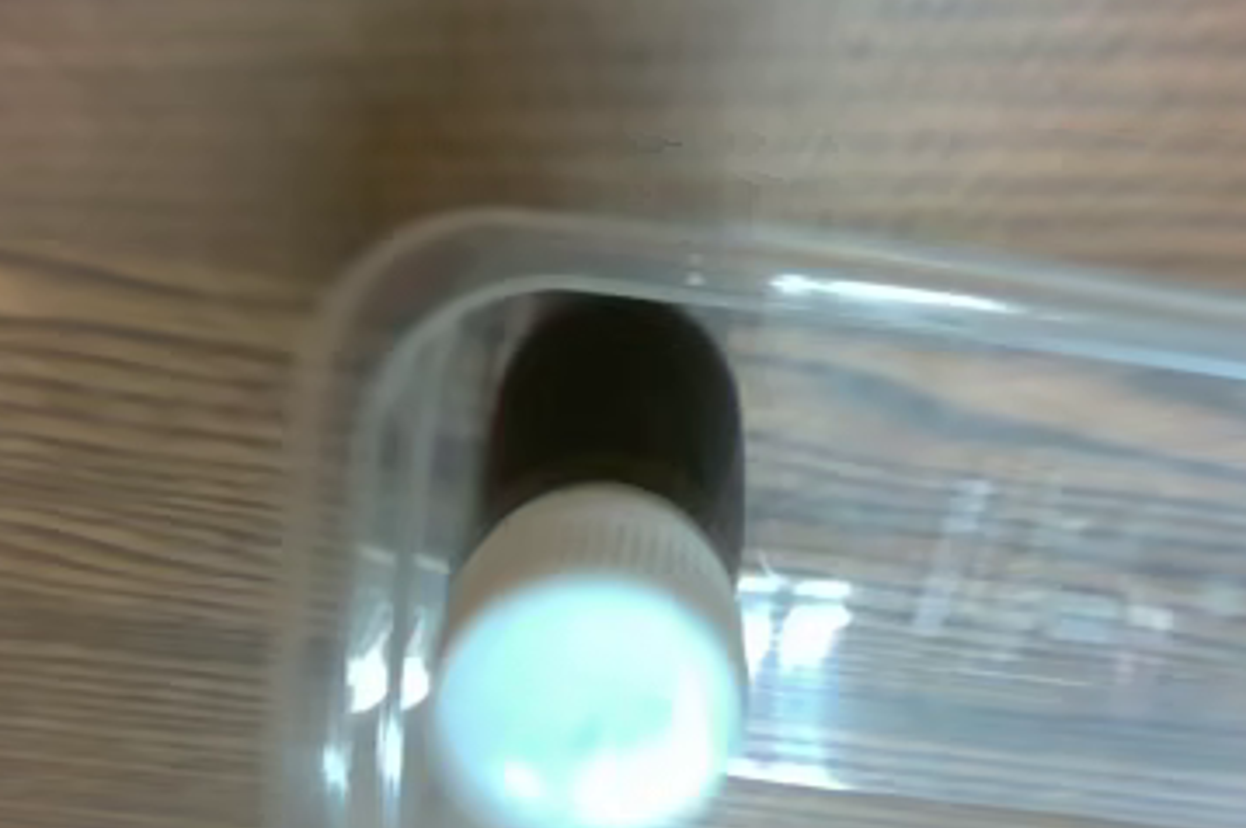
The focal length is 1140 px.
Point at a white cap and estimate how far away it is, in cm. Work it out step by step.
Location: (589, 687)
Edges: (440, 669), (743, 669)
Span in the image = 743 - 440 = 303 px
True span ≈ 2.7 cm
Depth = focal length * true span / span in the image = 1140 * 2.7 / 303 = 10.2 cm
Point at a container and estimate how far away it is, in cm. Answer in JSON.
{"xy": [1237, 579], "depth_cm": 22.7}
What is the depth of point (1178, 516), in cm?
22.2
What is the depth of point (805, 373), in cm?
21.0
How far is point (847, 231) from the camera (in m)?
0.200
